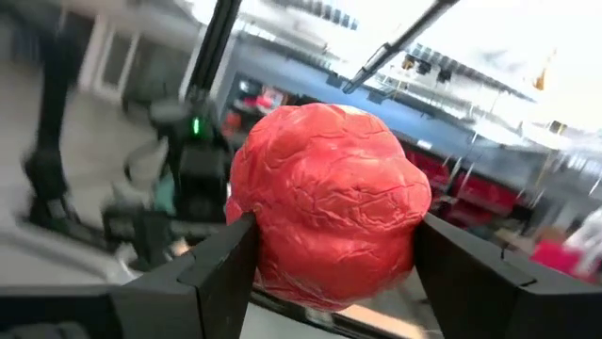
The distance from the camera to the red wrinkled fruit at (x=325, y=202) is 0.09 m.
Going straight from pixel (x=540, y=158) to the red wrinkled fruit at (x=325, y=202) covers 5.23 m.
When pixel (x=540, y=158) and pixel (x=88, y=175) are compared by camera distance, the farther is pixel (x=540, y=158).
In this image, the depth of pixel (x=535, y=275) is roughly 0.06 m.
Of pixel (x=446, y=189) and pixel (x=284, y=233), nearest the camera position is pixel (x=284, y=233).
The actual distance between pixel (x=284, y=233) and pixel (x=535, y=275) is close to 0.06 m.
